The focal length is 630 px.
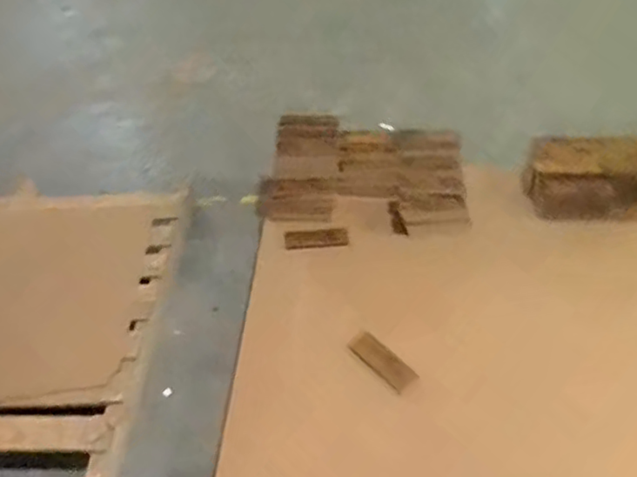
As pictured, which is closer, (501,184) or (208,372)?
(208,372)

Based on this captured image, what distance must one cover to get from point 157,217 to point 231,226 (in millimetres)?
304

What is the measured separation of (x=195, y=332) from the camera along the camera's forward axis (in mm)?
1648

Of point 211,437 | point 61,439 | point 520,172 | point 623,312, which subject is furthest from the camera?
point 520,172

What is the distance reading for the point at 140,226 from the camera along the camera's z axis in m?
1.739

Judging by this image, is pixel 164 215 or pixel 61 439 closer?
pixel 61 439

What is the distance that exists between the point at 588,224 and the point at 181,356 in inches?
45.81

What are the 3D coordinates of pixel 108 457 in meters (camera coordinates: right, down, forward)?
(-0.442, 0.461, 1.330)

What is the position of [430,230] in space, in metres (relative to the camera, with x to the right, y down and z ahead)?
(0.308, -0.023, 1.743)

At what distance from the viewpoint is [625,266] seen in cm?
168.9

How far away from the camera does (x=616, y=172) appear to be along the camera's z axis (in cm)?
174.4

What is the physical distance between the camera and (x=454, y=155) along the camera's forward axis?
1.789m

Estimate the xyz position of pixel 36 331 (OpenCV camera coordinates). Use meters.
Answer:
(-0.690, 0.226, 1.545)

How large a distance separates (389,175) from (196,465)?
36.30 inches

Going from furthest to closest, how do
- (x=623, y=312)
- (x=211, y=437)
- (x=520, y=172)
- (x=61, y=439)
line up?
(x=520, y=172) > (x=623, y=312) > (x=211, y=437) > (x=61, y=439)

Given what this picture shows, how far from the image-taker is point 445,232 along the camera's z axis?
1.733 m

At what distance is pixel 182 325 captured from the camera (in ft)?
5.377

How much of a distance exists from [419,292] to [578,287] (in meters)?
0.427

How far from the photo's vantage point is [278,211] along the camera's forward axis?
1745mm

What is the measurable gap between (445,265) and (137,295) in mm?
865

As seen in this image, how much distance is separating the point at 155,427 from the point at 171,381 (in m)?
0.154

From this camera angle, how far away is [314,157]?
5.905 ft

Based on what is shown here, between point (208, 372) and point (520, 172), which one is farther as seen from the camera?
point (520, 172)
